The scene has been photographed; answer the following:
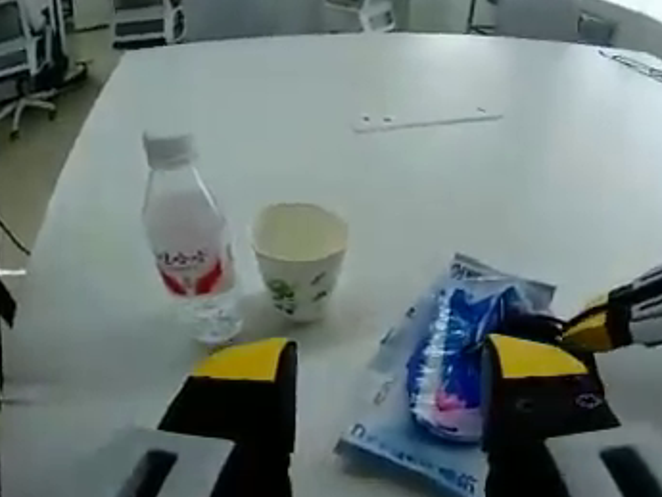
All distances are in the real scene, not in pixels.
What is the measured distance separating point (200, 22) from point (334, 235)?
3.460 feet

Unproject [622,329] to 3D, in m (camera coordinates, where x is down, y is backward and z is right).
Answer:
(0.070, -0.234, 0.204)

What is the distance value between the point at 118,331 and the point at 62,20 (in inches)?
150.25

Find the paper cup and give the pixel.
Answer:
(300, 260)

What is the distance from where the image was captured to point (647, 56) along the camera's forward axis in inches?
54.33

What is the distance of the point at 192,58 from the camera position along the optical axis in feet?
2.754

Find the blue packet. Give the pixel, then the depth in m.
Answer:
(451,361), 0.280 m

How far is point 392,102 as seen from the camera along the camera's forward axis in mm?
669

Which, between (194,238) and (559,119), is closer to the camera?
(194,238)

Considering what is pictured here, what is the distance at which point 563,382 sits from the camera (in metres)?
0.078

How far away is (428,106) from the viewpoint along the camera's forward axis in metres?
0.665

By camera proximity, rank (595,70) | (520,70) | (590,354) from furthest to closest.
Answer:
1. (595,70)
2. (520,70)
3. (590,354)

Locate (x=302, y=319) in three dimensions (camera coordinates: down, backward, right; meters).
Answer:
(0.058, -0.325, -0.024)

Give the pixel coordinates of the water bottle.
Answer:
(189, 235)

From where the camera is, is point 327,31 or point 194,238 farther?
point 327,31

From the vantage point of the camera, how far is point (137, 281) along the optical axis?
0.353 metres

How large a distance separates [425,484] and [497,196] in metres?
0.357

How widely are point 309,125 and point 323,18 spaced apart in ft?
2.459

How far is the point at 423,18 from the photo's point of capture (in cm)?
305.5

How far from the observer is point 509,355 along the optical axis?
9.2 cm
